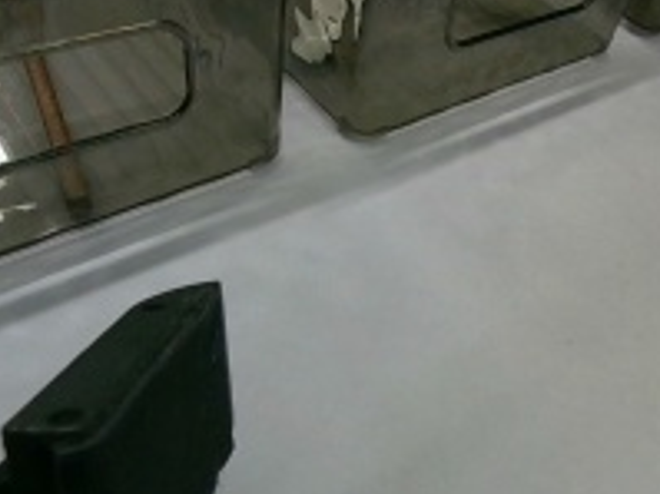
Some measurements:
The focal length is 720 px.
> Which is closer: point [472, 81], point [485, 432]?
point [485, 432]
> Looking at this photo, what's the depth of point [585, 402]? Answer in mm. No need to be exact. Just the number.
197
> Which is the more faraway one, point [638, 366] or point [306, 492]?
point [638, 366]
